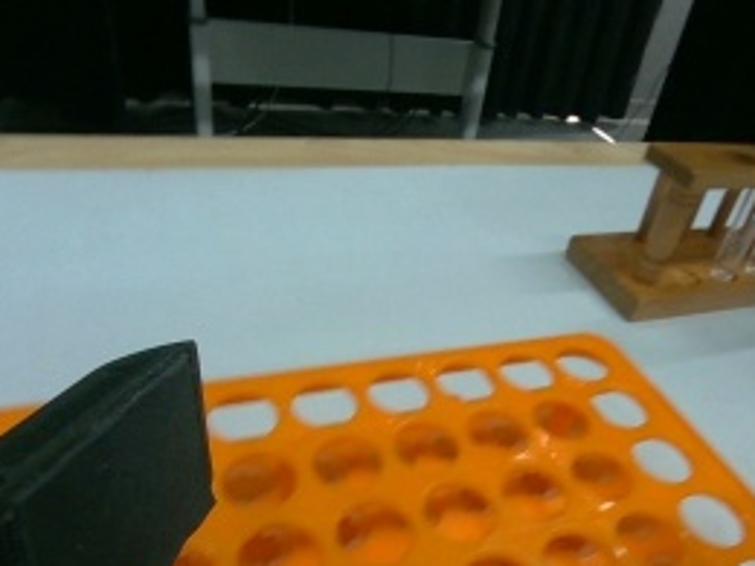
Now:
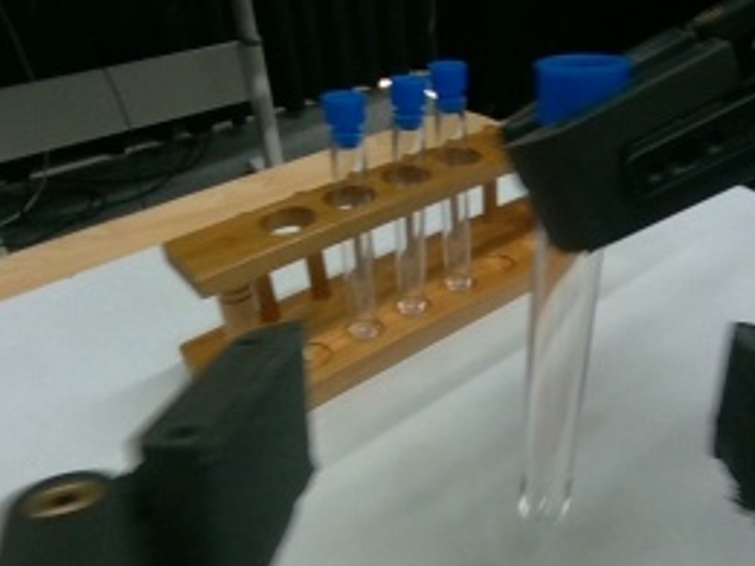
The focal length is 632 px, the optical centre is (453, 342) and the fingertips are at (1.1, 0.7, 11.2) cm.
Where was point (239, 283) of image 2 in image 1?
[702, 189]
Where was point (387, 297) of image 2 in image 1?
[746, 256]
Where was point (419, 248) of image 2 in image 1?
out of view
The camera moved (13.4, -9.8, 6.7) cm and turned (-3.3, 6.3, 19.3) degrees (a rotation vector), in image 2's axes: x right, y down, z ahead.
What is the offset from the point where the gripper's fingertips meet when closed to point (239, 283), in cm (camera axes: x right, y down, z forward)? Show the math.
Same point in image 1: (702, 189)
Lens distortion: small
With the camera's turn undone = (702, 189) rotated by (3.3, -6.3, -19.3) degrees = (561, 94)
Shift in x = 561 - 239 = 322 px
Pixels from centre = 561 - 453 = 108 px
Depth = (focal length * move right - pixels from centre * move ahead) / shift = (632 * 13.4 - 108 * 6.7) / 322 = (8468.8 - 723.6) / 322 = 7745.2 / 322 = 24.1 cm
Right of the camera = (x - centre x) * depth / focal length = (239 - 453) * 24.1 / 632 = -8.2 cm
Down from the camera = (y - centre y) * depth / focal length = (283 - 342) * 24.1 / 632 = -2.2 cm
From the fingertips = (right, down, depth) - fingertips = (-8.2, -2.2, 24.1) - (1.1, 0.7, 11.2) = (-9.3, -2.9, 12.9) cm
Would the fingertips close on that exact spot? no
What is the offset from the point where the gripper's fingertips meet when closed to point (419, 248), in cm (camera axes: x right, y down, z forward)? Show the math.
Same point in image 1: out of view, so can't triangulate
Depth ~ 30.2 cm
Right of the camera = (x - centre x) * depth / focal length = (419 - 453) * 30.2 / 632 = -1.6 cm
Down from the camera = (y - centre y) * depth / focal length = (248 - 342) * 30.2 / 632 = -4.5 cm
From the fingertips = (right, down, depth) - fingertips = (-1.6, -4.5, 30.2) - (1.1, 0.7, 11.2) = (-2.7, -5.2, 19.0) cm
Would the fingertips close on that exact spot? no
